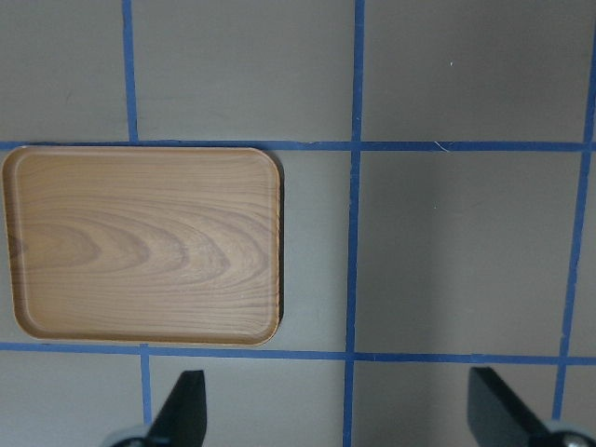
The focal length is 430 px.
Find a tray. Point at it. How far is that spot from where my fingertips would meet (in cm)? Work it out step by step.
Where the fingertips would meet: pixel (334, 380), depth: about 16.0 cm
Tray: pixel (140, 244), depth: about 48.9 cm
Ahead = object depth - fingertip depth = 48.9 - 16.0 = 32.9 cm
Right of the fingertips: about -19.4 cm
Down from the fingertips: about -3.6 cm
Distance = sqrt(ahead^2 + right^2 + down^2) = sqrt(32.9^2 + (-19.4)^2 + (-3.6)^2) = 38.4 cm
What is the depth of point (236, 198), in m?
0.477
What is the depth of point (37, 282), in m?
0.501
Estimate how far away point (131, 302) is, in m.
0.500
